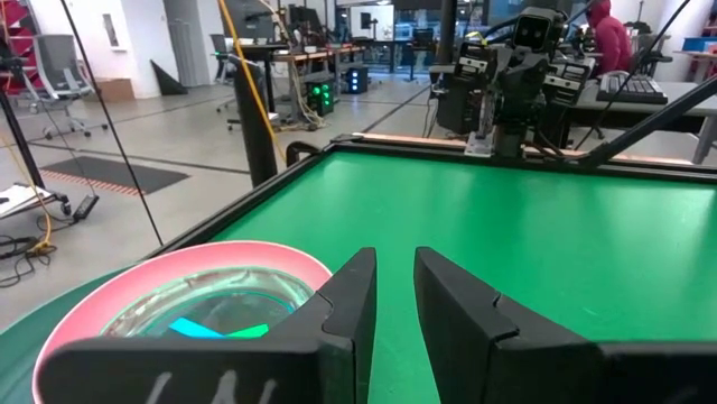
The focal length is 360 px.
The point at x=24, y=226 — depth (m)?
2.5 meters.

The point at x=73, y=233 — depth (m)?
2.4 meters.

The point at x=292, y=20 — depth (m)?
4.9 meters.

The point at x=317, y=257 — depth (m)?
0.4 meters.

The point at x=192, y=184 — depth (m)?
3.2 meters.

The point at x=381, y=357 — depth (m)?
0.3 meters.

